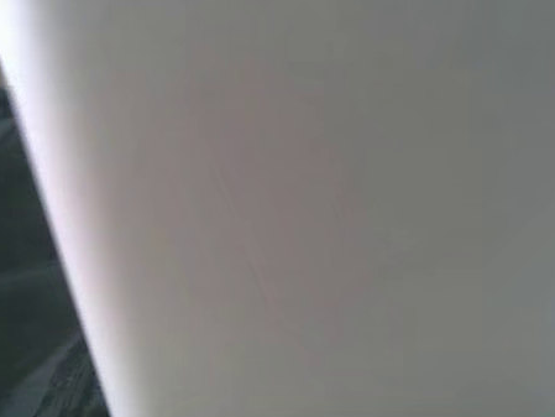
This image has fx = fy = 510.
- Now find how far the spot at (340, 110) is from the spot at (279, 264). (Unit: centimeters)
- 1.7 cm
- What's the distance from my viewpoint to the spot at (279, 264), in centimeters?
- 5.5 cm
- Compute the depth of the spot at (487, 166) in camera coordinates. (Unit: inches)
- 1.7 in
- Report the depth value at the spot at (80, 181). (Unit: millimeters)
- 50 mm
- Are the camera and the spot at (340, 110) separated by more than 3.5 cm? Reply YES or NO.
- YES
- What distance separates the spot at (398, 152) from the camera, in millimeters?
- 50 mm
